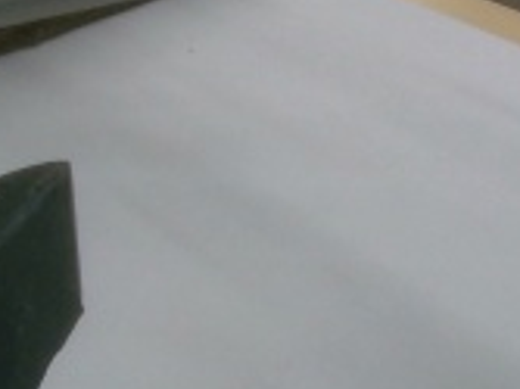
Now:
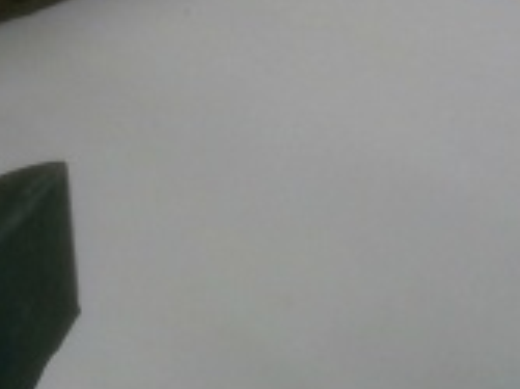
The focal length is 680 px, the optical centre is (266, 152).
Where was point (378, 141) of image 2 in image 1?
[376, 196]
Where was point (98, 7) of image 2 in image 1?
[102, 41]
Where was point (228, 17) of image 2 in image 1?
[231, 56]
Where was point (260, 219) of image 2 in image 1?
[257, 275]
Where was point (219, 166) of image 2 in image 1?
[219, 216]
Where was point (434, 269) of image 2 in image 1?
[428, 334]
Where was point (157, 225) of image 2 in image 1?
[155, 277]
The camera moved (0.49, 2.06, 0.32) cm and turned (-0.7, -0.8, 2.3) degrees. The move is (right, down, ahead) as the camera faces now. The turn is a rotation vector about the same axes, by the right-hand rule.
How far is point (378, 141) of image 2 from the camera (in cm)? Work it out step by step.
Match in image 1: (376, 196)
Lens distortion: small
With the camera's turn undone = (376, 196) rotated by (0.7, 0.8, -2.3) degrees = (387, 183)
Shift in y = 183 − 141 = 42 px
Pixels from centre = 183 − 152 = 31 px
Depth = (focal length × move down − pixels from centre × move ahead) / shift = (680 × 2.06 − 31 × 0.32) / 42 = (1400.8 − 9.92) / 42 = 1390.88 / 42 = 33.1 cm
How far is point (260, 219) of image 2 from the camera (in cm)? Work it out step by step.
Match in image 1: (257, 275)
Lens distortion: small
With the camera's turn undone = (257, 275) rotated by (0.7, 0.8, -2.3) degrees = (271, 267)
Shift in y = 267 − 219 = 48 px
Pixels from centre = 267 − 152 = 115 px
Depth = (focal length × move down − pixels from centre × move ahead) / shift = (680 × 2.06 − 115 × 0.32) / 48 = (1400.8 − 36.8) / 48 = 1364 / 48 = 28.4 cm
